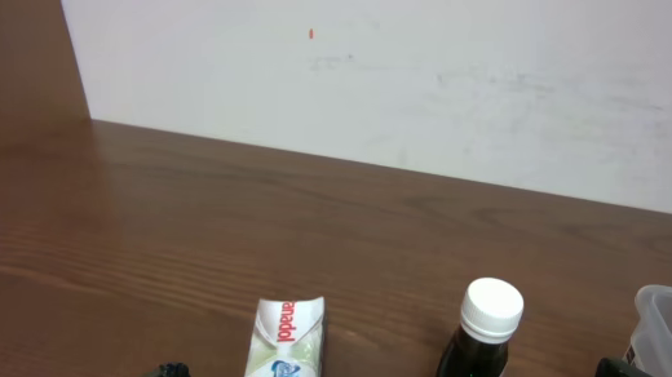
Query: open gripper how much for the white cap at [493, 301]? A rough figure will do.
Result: roughly 3 cm
